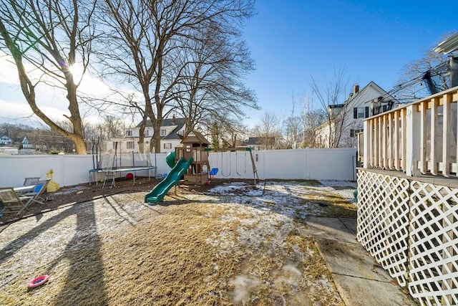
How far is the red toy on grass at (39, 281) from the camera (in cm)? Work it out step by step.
Endpoints: (27, 287), (49, 276)
Real size ≈ 29.0 cm
Apparent size = √((49 - 27)² + (287 - 276)²) = 25 px
Focal length ≈ 170 px
Distance = focal length × real size / apparent size = 170 × 29.0 / 25 = 197.2 cm
